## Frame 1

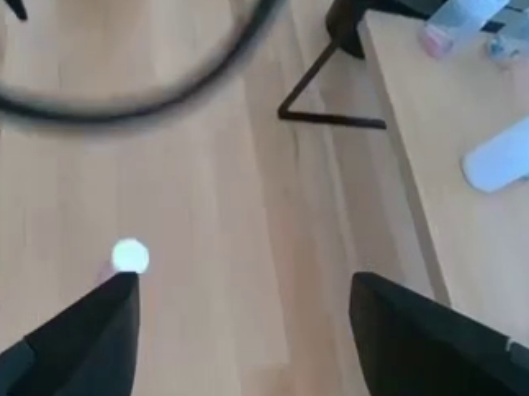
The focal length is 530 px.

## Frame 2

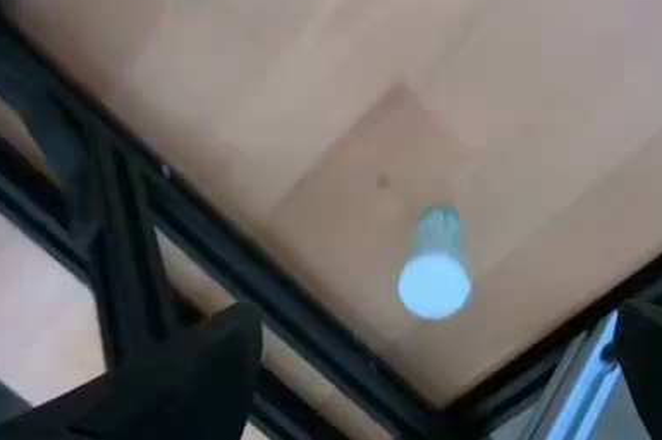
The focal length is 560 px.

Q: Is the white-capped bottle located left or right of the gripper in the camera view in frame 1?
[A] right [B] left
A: A
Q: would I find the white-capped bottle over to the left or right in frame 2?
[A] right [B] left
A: A
